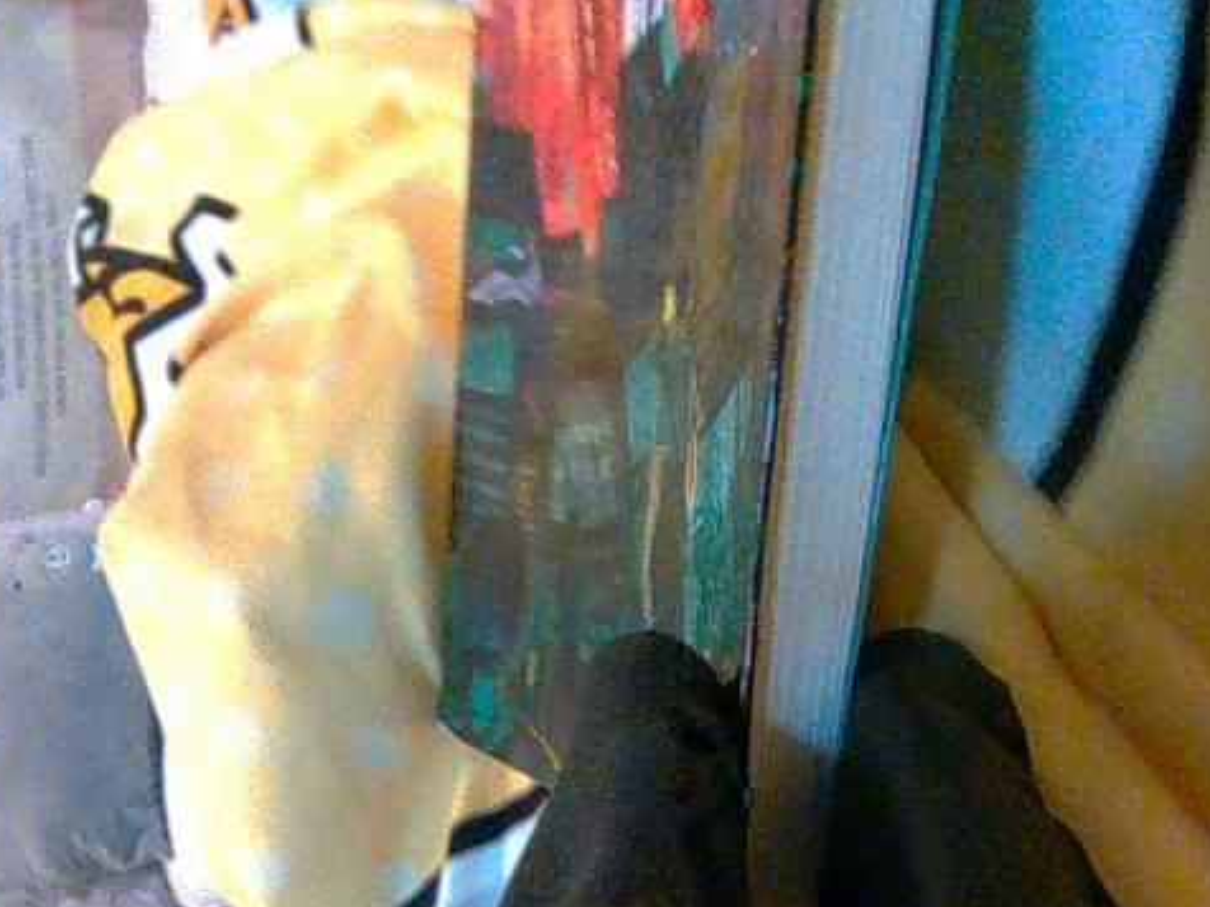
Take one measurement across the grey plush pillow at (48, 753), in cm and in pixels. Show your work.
Actual size ≈ 35.2 cm
Edges: (17, 521), (66, 881)
Size in the image = sqrt((66 - 17)^2 + (881 - 521)^2) = 363 px
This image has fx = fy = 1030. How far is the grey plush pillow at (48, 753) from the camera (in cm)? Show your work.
Distance from the camera = focal length * actual size / size in the image = 1030 * 35.2 / 363 = 99.9 cm
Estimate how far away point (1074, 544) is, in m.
0.100
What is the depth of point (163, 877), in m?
1.047
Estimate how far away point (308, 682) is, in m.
0.197
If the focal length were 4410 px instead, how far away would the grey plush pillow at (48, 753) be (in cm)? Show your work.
Distance from the camera = focal length * actual size / size in the image = 4410 * 35.2 / 363 = 427.6 cm
